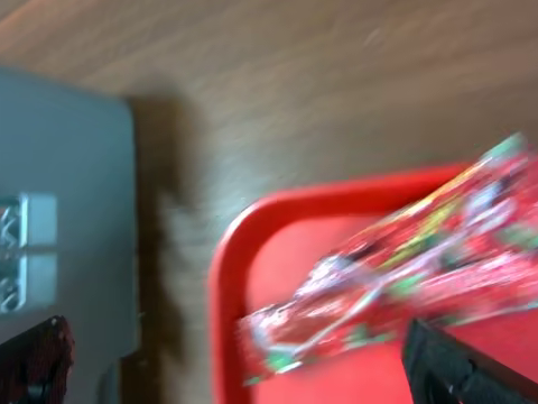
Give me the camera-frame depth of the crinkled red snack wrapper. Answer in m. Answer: 0.13
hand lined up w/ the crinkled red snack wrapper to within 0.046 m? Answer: No
